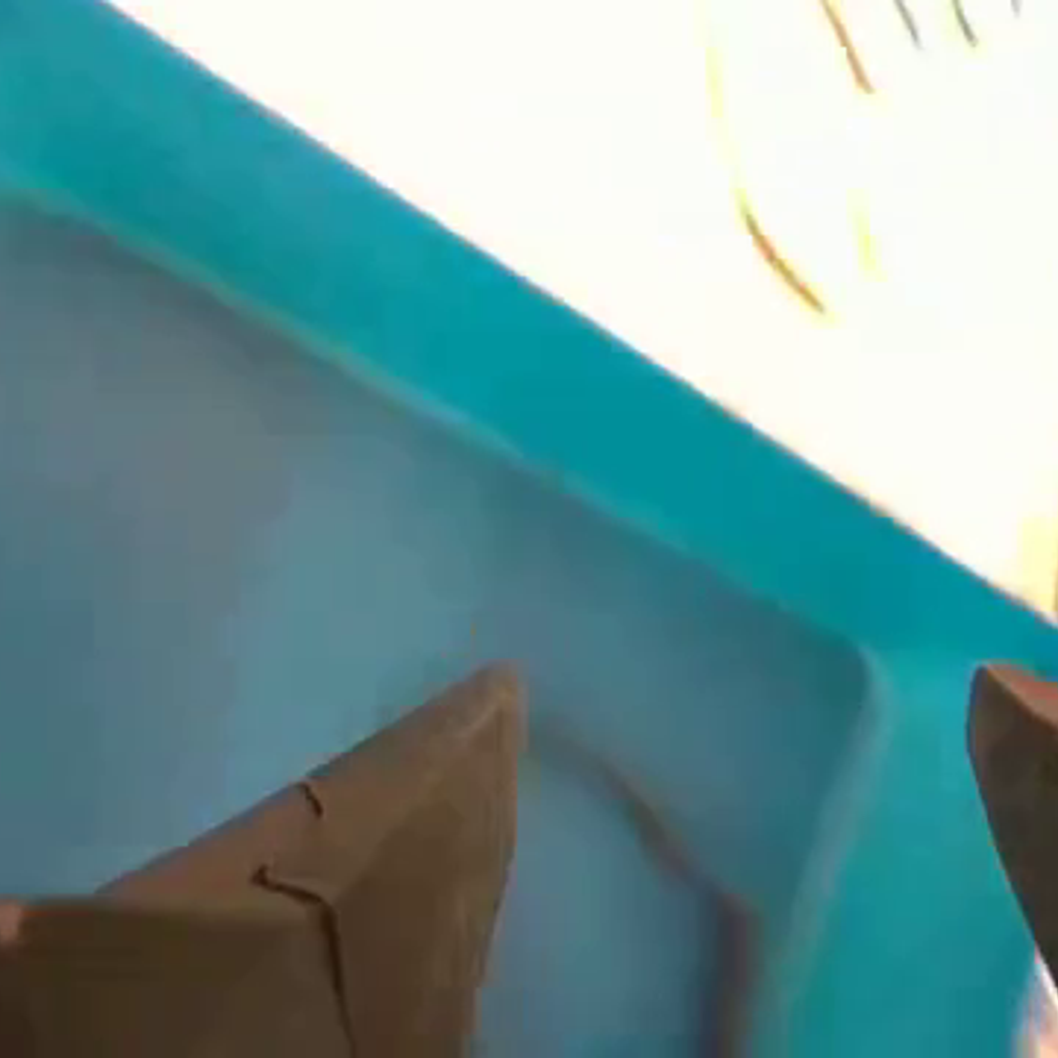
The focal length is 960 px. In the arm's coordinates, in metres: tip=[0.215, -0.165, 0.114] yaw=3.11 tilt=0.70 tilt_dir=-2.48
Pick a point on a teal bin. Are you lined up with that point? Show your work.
Teal bin: at (192, 465)
Going straight down, the gripper lands at: (437, 660)
Offset right in the picture ≈ -0.047 m
Offset up in the picture ≈ 0.038 m
Picture right, in the arm's axes = (cos(yaw), sin(yaw)) = (cos(3.11), sin(3.11)) = (-1.000, 0.032)
Picture up, in the arm's axes = (-sin(yaw), cos(yaw)) = (-0.032, -1.000)
Move = offset right × picture right + offset up × picture up = -0.047 × (-1.000, 0.032) + 0.038 × (-0.032, -1.000) = (0.046, -0.040) m
Goal = tip + move = (0.215, -0.165) + (0.046, -0.040) = (0.261, -0.205) m
Length of the move = √(0.046² + (-0.040)²) = 0.061 m
Lined up (within 0.02 m)? 0.061 ≥ 0.02, so no
